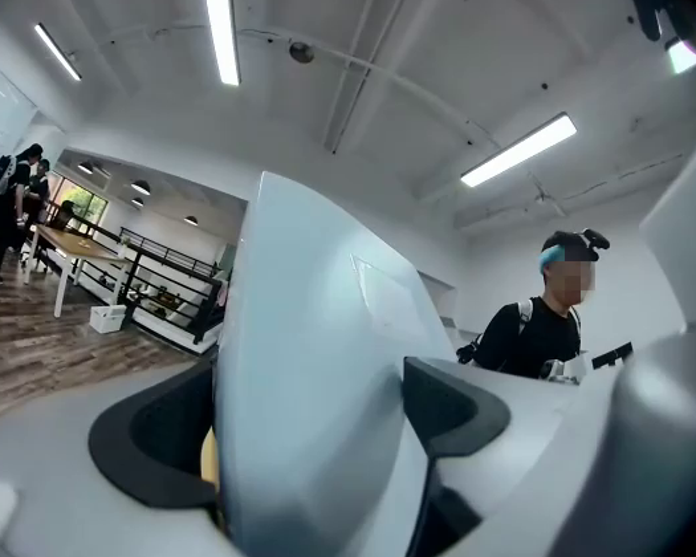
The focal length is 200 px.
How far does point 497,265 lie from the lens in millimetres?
3072

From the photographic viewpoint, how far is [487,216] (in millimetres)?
2889

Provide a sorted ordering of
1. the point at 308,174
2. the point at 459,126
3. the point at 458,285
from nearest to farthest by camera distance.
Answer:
the point at 459,126
the point at 308,174
the point at 458,285

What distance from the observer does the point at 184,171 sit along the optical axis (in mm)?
2103

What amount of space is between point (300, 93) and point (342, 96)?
0.692 metres

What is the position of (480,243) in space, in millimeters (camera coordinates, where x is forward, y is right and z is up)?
(3451, 2488, 621)

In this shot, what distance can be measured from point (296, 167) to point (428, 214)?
2332 mm

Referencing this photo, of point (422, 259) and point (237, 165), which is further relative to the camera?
point (422, 259)

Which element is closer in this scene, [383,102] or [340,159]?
[383,102]

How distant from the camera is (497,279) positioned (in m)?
3.022

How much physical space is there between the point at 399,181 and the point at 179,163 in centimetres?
353.8

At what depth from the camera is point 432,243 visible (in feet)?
10.946

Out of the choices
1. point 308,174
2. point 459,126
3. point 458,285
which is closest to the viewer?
point 459,126

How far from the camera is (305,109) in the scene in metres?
2.256

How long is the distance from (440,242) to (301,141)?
286.0cm

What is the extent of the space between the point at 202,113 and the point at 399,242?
392.7cm

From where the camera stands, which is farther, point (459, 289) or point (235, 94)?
point (459, 289)

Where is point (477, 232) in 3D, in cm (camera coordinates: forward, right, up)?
(351.4, 249.4, 83.4)

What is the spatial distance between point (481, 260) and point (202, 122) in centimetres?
533.8

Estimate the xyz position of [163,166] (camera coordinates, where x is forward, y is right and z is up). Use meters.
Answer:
(1.975, -2.713, 1.686)

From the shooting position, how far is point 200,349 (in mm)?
2074

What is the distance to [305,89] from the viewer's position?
1.940 meters

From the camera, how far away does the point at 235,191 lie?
2.354 meters
